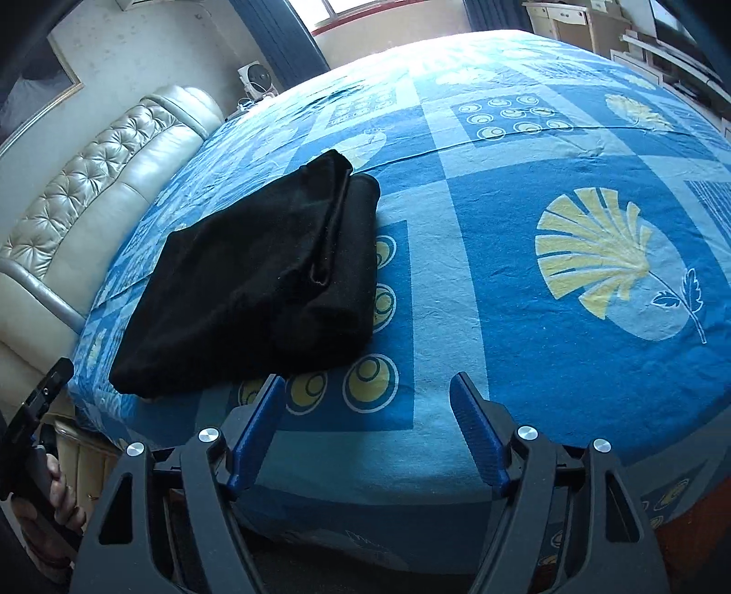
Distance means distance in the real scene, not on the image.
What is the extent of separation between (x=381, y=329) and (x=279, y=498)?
0.128 meters

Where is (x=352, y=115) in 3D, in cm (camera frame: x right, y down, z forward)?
(-3.1, -35.5, 43.7)

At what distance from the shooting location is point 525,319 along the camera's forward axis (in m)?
0.139

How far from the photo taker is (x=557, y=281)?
0.141m

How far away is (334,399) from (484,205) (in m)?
0.177

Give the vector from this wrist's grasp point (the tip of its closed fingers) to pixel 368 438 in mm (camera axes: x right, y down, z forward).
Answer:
(-2, 35, 9)

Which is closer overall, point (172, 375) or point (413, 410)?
point (413, 410)

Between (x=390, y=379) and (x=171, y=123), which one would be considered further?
(x=171, y=123)

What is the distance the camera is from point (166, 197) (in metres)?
0.847

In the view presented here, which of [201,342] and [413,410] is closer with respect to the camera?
[413,410]

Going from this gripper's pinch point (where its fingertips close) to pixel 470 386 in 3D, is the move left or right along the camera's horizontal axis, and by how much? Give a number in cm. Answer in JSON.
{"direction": "right", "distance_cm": 3.8}

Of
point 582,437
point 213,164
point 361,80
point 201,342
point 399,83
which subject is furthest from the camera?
point 213,164

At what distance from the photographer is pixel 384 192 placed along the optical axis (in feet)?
0.821

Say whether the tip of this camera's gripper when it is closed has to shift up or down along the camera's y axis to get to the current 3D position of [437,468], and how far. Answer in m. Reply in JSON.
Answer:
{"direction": "down", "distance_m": 0.043}

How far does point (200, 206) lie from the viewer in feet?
1.665

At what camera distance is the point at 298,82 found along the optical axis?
2.132 meters

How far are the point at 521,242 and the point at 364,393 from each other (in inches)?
5.54

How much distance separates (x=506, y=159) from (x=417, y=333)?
0.191m

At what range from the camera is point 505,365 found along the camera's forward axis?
0.429ft

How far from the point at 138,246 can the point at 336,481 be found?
3.074 ft

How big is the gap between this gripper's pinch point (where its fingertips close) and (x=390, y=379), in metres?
0.027

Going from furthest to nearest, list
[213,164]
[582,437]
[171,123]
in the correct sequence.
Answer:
[171,123] → [213,164] → [582,437]

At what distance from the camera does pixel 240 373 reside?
0.185 m

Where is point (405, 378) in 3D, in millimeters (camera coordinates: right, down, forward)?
(20, 40, 150)

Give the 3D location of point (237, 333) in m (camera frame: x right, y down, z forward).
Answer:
(-0.079, 0.017, 0.156)

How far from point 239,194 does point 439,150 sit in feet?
1.100

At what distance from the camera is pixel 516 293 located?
150 mm
